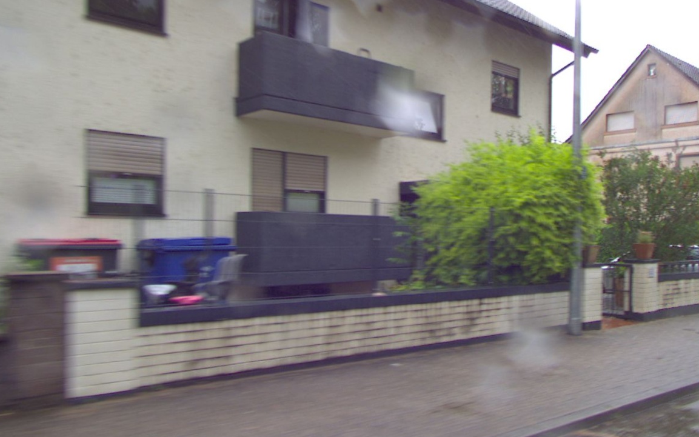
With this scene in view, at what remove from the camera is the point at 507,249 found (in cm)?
867

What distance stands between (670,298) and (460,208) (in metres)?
4.96

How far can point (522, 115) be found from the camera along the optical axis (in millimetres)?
16150

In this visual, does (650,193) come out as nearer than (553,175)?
No

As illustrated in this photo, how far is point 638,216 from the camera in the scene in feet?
41.7

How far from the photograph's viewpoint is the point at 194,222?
1035 centimetres

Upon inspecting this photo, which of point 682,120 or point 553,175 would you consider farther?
point 682,120

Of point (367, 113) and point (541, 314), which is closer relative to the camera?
point (541, 314)

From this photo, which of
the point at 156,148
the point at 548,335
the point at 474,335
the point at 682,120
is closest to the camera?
the point at 474,335

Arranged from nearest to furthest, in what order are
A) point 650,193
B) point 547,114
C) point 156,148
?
point 156,148 → point 650,193 → point 547,114

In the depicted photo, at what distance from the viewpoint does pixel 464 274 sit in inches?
327

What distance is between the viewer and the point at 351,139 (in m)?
12.5

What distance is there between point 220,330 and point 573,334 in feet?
17.7

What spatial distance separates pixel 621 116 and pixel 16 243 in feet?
98.4

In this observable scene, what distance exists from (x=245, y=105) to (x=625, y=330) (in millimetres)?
7176

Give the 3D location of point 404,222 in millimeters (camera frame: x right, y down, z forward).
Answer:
(910, 72, 9857)

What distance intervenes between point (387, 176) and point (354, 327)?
6.80 metres

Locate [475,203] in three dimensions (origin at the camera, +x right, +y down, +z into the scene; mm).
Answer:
(1874, -204, 8873)

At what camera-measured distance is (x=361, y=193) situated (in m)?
12.6

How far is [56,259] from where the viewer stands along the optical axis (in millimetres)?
8408

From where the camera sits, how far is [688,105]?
2852 cm

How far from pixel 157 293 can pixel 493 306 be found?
4.30 m

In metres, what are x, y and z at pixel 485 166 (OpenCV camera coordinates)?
(2.08, -0.76, 9.14)
